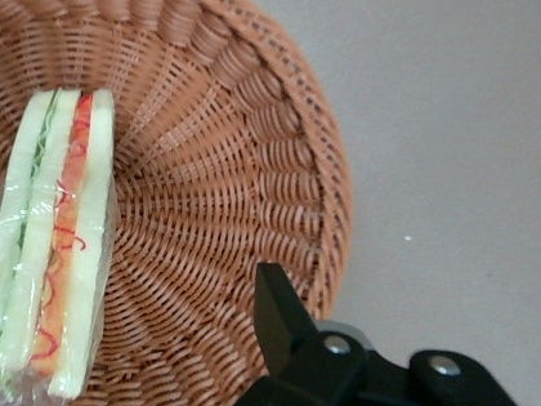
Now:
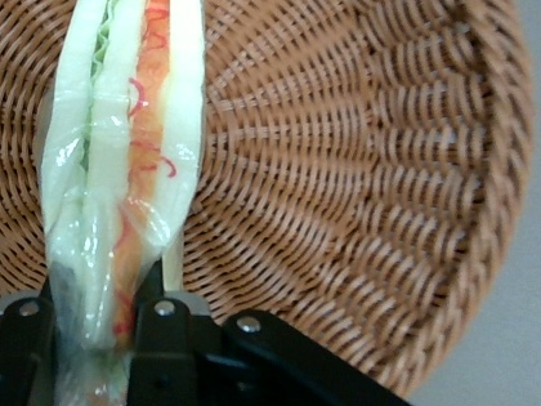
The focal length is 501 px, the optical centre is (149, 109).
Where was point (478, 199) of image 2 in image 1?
[315, 261]
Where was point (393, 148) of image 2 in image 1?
[268, 217]
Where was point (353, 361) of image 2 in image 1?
[230, 378]
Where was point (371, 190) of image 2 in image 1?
[253, 247]
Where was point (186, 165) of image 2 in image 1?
[95, 241]
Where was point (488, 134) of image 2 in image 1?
[322, 215]
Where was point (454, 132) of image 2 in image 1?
[304, 210]
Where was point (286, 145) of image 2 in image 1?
[187, 213]
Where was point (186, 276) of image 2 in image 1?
[111, 310]
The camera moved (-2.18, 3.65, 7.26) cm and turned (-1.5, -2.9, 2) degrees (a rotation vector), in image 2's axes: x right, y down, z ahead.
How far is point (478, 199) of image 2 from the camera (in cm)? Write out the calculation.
In image 1: (315, 261)
Lens distortion: small
With the camera's turn undone = (315, 261) rotated by (1.5, 2.9, -2) degrees = (347, 243)
Parallax in x = 347 − 478 = -131 px
Pixels from centre = 347 − 149 = 198 px
Depth = (focal length × move right − pixels from centre × move ahead) ÷ parallax = (501 × (-2.18) − 198 × 7.26) ÷ (-131) = (-1092.18 − 1437.48) ÷ (-131) = -2529.66 ÷ (-131) = 19.3 cm
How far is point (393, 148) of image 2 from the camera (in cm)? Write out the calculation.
In image 1: (268, 217)
Lens distortion: small
With the camera's turn undone = (268, 217) rotated by (1.5, 2.9, -2) degrees = (298, 200)
Parallax in x = 298 − 393 = -95 px
Pixels from centre = 298 − 149 = 149 px
Depth = (focal length × move right − pixels from centre × move ahead) ÷ parallax = (501 × (-2.18) − 149 × 7.26) ÷ (-95) = (-1092.18 − 1081.74) ÷ (-95) = -2173.92 ÷ (-95) = 22.9 cm
